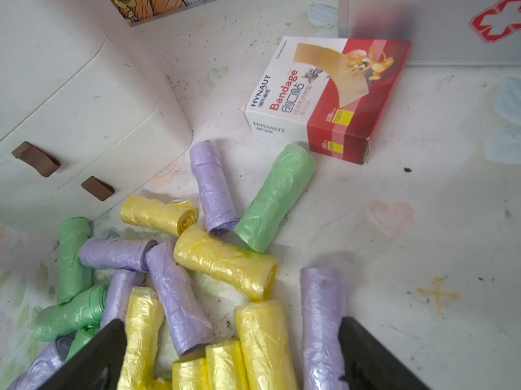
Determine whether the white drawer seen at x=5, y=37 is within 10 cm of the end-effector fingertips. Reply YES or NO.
NO.
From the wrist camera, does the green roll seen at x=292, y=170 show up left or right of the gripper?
Right.
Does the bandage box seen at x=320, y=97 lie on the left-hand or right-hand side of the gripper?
Right.
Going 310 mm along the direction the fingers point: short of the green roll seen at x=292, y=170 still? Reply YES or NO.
NO.
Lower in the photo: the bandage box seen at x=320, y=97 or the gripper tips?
The gripper tips.
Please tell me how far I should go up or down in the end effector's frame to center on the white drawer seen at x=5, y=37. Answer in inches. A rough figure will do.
Up 4 in.
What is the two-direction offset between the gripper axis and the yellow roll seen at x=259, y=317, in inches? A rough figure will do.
Right 1 in; down 4 in.
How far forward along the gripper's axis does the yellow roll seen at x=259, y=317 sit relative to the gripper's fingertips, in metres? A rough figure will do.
0.07 m.
